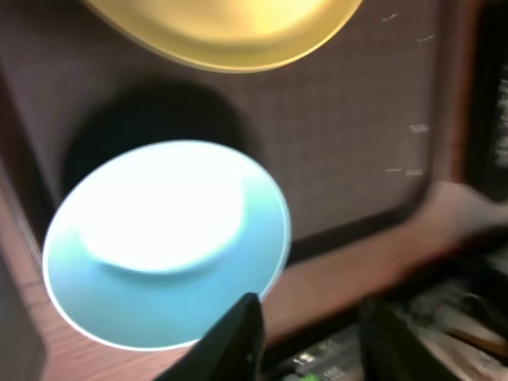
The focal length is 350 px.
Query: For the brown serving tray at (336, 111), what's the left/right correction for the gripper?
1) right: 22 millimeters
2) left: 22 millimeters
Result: 1)
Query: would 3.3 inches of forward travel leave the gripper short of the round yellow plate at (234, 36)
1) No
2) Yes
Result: 2)
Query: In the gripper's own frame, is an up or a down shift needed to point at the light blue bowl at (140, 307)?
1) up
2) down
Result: 2)
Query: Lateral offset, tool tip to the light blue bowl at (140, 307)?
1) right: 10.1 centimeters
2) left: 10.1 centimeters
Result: 2)
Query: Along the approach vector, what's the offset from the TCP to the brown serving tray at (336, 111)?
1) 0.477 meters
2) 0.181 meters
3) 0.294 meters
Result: 2)
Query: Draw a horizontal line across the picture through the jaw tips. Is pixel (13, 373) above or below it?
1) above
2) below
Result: 2)
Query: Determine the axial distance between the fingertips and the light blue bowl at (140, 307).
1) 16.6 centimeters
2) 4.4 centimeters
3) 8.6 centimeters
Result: 3)
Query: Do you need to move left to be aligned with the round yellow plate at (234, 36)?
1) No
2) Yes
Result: 2)
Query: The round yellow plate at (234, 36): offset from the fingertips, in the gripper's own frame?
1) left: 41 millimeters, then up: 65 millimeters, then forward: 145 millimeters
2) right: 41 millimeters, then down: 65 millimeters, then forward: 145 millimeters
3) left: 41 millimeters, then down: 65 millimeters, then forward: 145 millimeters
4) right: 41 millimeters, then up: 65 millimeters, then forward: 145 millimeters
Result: 1)
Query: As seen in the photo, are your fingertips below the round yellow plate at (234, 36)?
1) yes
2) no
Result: 1)
